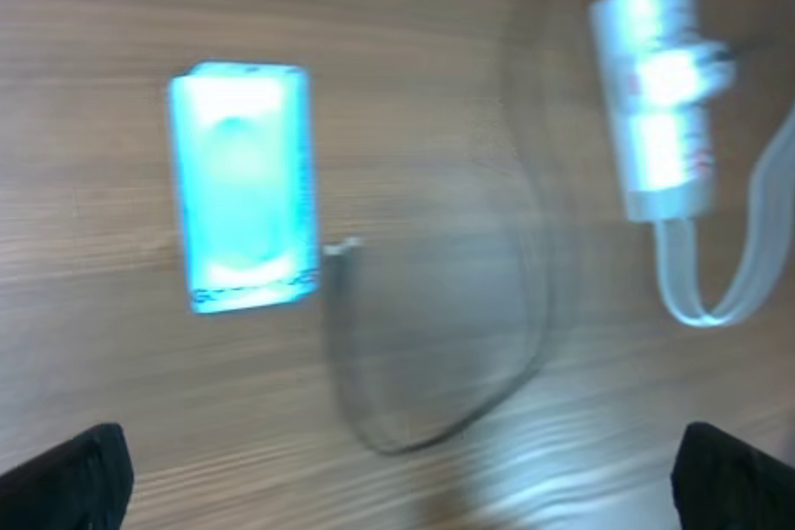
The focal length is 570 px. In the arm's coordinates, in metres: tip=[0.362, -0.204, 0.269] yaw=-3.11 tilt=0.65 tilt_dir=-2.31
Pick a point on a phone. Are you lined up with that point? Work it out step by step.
Phone: at (242, 145)
Where the gripper would land, going straight down: (187, 303)
Gap right in the image ≈ 0.030 m
Gap up in the image ≈ 0.098 m
Image right, in the arm's axes = (cos(yaw), sin(yaw)) = (cos(-3.11), sin(-3.11)) = (-1.000, -0.032)
Image up, in the arm's axes = (-sin(yaw), cos(yaw)) = (0.032, -1.000)
Move = gap right × image right + gap up × image up = 0.030 × (-1.000, -0.032) + 0.098 × (0.032, -1.000) = (-0.027, -0.099) m
Target = tip + move = (0.362, -0.204) + (-0.027, -0.099) = (0.335, -0.303) m
Distance to move = √((-0.027)² + (-0.099)²) = 0.103 m
Lined up (within 0.02 m)? 0.103 ≥ 0.02, so no
